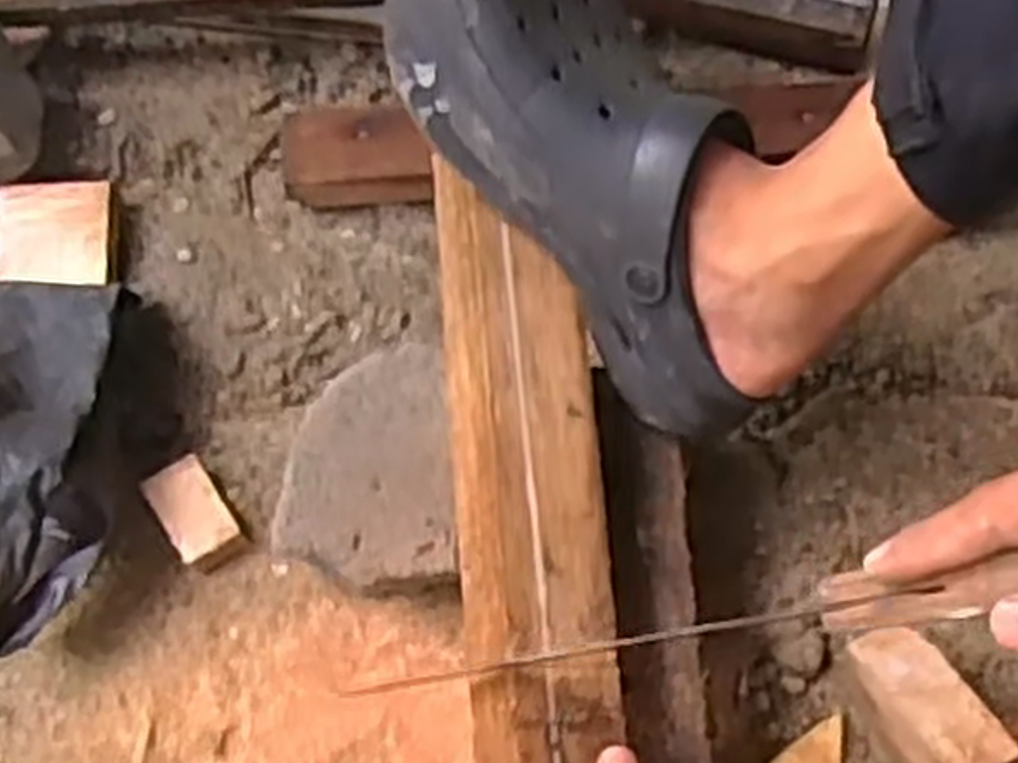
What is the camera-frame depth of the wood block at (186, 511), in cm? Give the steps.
Edge pixels: (163, 467), (221, 561)
Real size across the line of sight ~ 6.6 cm
Size in the image = sqrt((221 - 163)**2 + (561 - 467)**2) = 110 px
Focal length ~ 1330 px
Depth = focal length * real size / size in the image = 1330 * 6.6 / 110 = 79.8 cm
